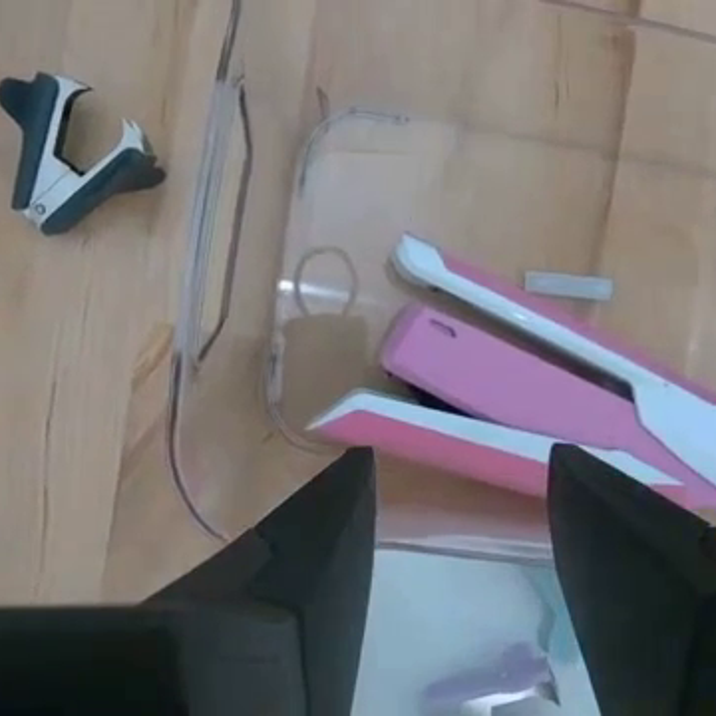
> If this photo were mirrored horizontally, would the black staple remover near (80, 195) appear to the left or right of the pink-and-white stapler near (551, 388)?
Right
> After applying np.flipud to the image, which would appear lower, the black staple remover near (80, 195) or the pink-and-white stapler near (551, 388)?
The black staple remover
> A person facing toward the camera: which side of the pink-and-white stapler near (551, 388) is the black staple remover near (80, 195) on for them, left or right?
Right
